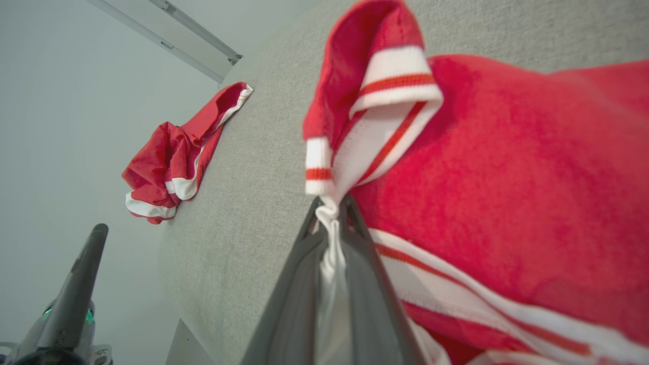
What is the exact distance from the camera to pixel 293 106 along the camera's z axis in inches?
10.60

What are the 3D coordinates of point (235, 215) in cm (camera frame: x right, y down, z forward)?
(-9.8, 3.8, 27.7)

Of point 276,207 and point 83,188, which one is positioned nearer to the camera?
point 276,207

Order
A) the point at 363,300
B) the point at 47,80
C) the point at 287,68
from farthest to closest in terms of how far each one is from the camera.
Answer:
the point at 47,80, the point at 287,68, the point at 363,300

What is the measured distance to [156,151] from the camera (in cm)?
39.5

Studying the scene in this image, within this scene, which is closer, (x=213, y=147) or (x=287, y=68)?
(x=287, y=68)

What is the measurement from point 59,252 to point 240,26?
85.9 centimetres

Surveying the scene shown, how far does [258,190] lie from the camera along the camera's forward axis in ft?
0.84

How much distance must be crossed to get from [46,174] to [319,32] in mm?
813

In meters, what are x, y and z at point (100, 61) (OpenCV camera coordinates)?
(-0.650, -0.346, 0.696)

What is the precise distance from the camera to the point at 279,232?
212 millimetres

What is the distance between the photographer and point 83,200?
2.257ft

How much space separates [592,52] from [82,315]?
349mm

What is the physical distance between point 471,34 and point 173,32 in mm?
1002

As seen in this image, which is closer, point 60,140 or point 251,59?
point 251,59

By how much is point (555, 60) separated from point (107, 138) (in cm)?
97.1

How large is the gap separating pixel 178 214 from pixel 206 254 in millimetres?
158

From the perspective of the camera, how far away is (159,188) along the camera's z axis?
394 mm

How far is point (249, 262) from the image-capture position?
235 millimetres

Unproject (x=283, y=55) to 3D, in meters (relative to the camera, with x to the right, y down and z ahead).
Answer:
(-0.056, -0.176, 0.349)

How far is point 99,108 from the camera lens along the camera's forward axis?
2.306 ft

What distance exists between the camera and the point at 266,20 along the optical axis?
2.523ft

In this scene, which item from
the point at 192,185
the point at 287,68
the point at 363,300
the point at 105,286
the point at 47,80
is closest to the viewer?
the point at 363,300
